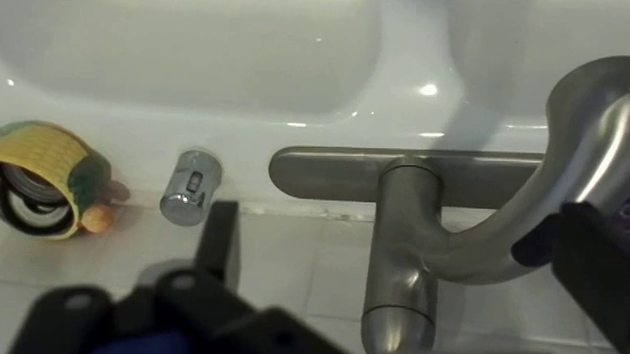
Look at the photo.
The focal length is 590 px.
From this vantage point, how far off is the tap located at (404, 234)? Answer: about 42.5 cm
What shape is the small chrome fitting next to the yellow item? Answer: It is a short cylinder.
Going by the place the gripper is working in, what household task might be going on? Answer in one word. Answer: Cleaning
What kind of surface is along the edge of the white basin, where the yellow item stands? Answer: It is a pale tiled surface.
